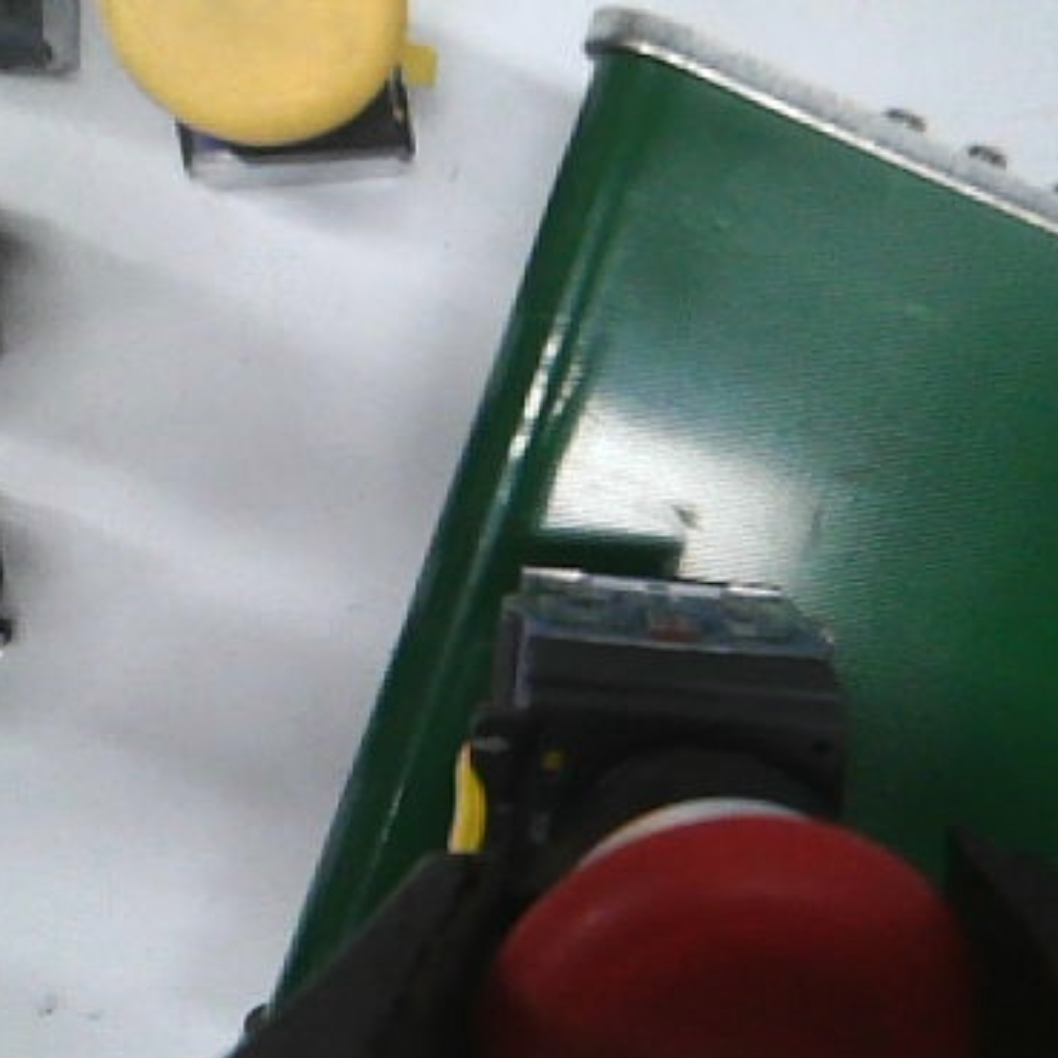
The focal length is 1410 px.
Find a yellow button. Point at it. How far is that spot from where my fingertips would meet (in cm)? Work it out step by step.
Where the fingertips would meet: pixel (717, 1032), depth ≈ 11.6 cm
Yellow button: pixel (265, 73), depth ≈ 17.9 cm
Forward = object depth - fingertip depth = 17.9 - 11.6 = 6.3 cm
Right of the fingertips ≈ -5.7 cm
Down from the fingertips ≈ -10.3 cm
Straight-line distance = √(forward² + right² + down²) = √(6.3² + (-5.7)² + (-10.3)²) = 13.4 cm
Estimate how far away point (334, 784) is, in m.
0.27
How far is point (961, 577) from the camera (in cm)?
21.3
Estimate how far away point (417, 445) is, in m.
0.26
